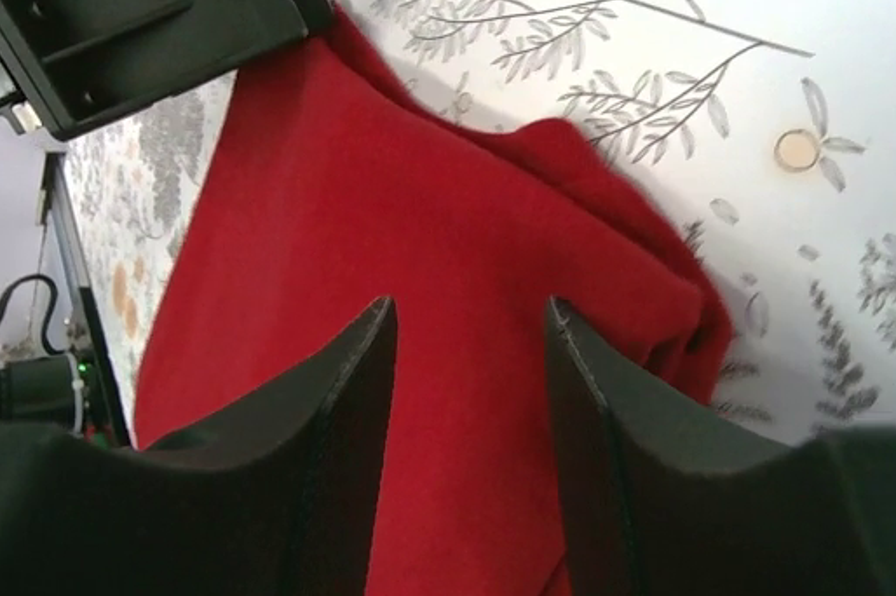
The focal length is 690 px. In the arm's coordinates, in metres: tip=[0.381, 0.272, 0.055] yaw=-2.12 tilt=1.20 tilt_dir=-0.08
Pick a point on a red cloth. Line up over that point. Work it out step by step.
Red cloth: at (344, 197)
Where the gripper would land: (580, 310)
Offset right in the image ≈ -0.082 m
Offset up in the image ≈ 0.036 m
Image right, in the arm's axes = (cos(yaw), sin(yaw)) = (cos(-2.12), sin(-2.12)) = (-0.522, -0.853)
Image up, in the arm's axes = (-sin(yaw), cos(yaw)) = (0.853, -0.522)
Move = offset right · image right + offset up · image up = -0.082 · (-0.522, -0.853) + 0.036 · (0.853, -0.522) = (0.074, 0.051) m
Goal = tip + move = (0.381, 0.272) + (0.074, 0.051) = (0.455, 0.323) m
Distance to move = √(0.074² + 0.051²) = 0.090 m
Lined up before the move (within 0.02 m)? 0.090 ≥ 0.02, so no
